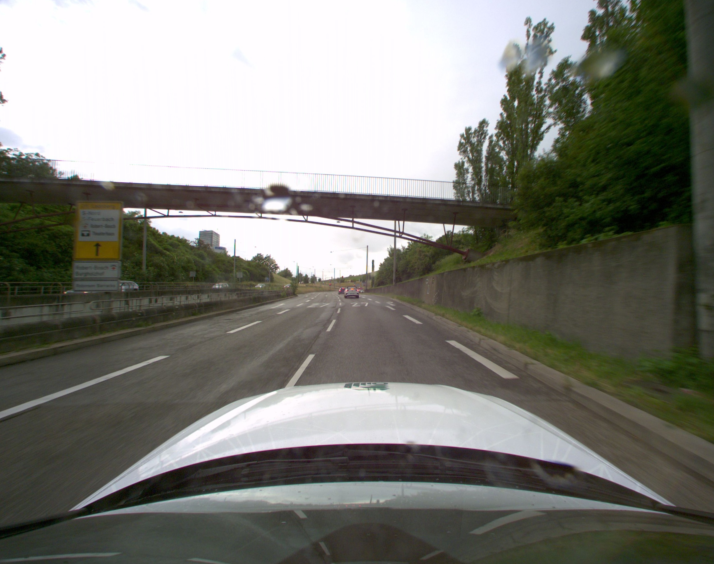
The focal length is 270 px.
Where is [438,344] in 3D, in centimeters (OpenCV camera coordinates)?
(202, 154, 662)

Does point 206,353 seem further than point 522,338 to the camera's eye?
Yes

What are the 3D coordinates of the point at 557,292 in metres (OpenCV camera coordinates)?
(4.57, 0.23, 6.01)

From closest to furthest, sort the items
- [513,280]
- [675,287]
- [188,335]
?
[675,287], [513,280], [188,335]

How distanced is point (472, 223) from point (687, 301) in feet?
57.8

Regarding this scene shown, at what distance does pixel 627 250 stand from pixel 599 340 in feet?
5.29

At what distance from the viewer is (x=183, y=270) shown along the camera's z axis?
46.3m

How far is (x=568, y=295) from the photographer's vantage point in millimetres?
5640

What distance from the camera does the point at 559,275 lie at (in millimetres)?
5999

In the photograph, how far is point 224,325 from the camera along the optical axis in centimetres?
1088

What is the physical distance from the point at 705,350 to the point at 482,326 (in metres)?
4.56

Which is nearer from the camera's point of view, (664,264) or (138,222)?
(664,264)

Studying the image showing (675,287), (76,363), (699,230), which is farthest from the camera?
(76,363)

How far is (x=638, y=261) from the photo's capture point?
4.17 metres

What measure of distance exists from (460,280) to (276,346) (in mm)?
9223

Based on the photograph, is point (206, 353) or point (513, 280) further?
point (513, 280)

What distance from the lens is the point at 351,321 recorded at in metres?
10.9

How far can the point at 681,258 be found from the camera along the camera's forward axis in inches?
145

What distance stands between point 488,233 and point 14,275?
3597cm

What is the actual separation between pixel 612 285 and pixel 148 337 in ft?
38.8

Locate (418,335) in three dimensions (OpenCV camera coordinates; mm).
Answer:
(1782, 1540, 7744)

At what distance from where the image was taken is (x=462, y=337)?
24.0 ft

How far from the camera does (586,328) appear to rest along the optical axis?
16.7ft
